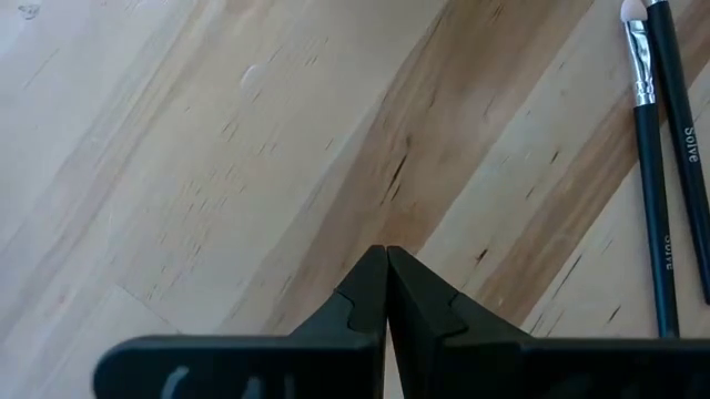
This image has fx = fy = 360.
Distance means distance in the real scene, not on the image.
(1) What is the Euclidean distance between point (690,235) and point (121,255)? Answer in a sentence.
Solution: I get 20.2 centimetres.
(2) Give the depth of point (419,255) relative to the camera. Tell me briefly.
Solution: Close to 12.6 centimetres.
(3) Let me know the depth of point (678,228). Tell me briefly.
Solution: Looks like 12.3 centimetres.
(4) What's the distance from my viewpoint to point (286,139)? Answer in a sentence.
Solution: The camera is 13.0 centimetres from point (286,139).
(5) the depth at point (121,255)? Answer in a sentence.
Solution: Point (121,255) sits about 13.1 centimetres away.
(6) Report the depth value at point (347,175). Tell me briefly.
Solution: Roughly 12.9 centimetres.
